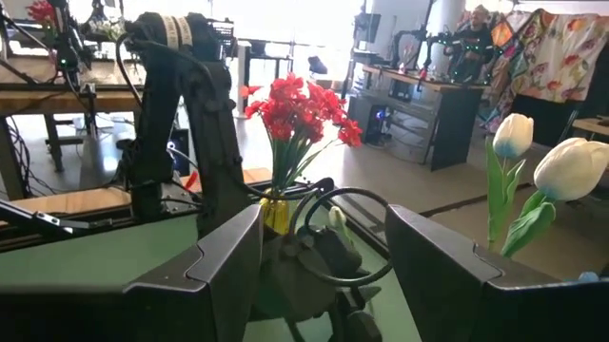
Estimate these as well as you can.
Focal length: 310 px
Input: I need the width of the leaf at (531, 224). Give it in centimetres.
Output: 1.7
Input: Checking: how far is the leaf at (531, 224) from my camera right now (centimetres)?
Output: 23.2
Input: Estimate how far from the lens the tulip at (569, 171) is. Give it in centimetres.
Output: 20.3
